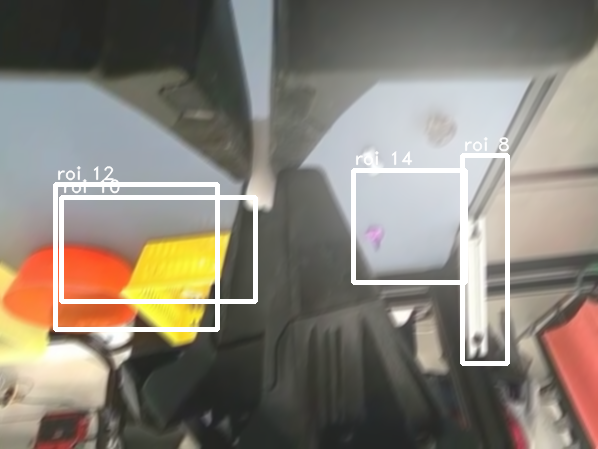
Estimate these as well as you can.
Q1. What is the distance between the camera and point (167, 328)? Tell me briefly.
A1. 0.436 meters from the camera.

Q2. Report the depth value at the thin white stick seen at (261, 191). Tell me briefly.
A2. About 0.107 meters from the camera.

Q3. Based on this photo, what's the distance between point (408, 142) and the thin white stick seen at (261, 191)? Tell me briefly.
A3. Just about 0.233 meters.

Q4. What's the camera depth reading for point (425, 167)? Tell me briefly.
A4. Somewhere near 0.339 meters.

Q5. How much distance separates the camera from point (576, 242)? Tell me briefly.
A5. Roughly 2.452 meters from the viewpoint.

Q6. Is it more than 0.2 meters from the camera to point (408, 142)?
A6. Yes

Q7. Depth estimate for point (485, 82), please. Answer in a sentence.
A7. The depth is 0.271 meters.

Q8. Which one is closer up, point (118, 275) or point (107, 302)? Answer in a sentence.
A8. Point (118, 275) sits closer.

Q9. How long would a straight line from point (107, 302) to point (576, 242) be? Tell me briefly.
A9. ~2.761 meters

